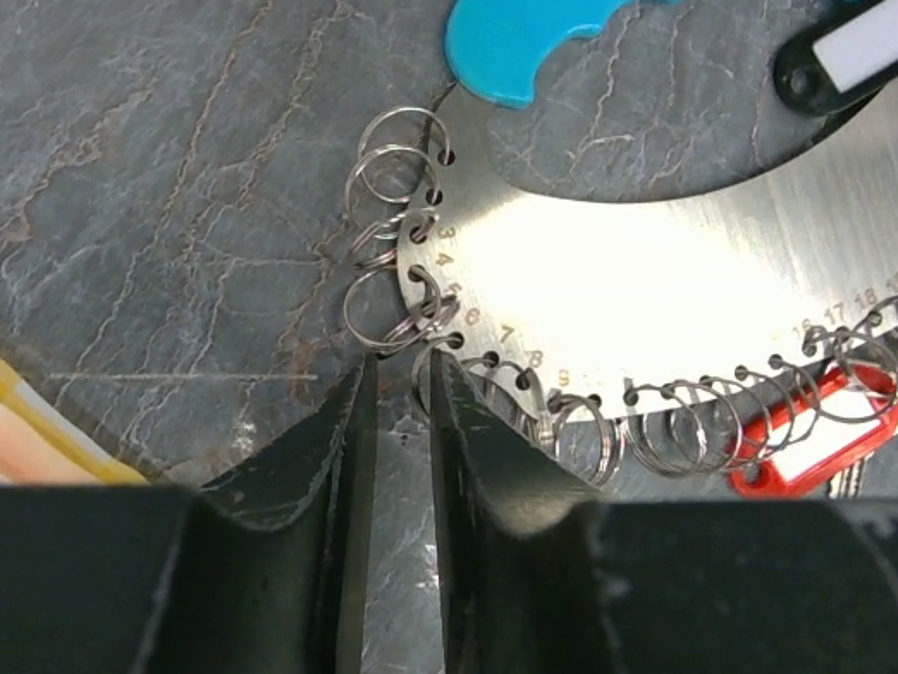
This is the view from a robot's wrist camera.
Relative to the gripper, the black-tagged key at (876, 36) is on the right.
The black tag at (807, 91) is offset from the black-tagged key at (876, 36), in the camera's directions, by 18 mm to the left, 14 mm down and 1 mm back.
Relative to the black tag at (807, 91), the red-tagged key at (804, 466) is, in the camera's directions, 0 mm to the left, 95 mm down and 1 mm forward.
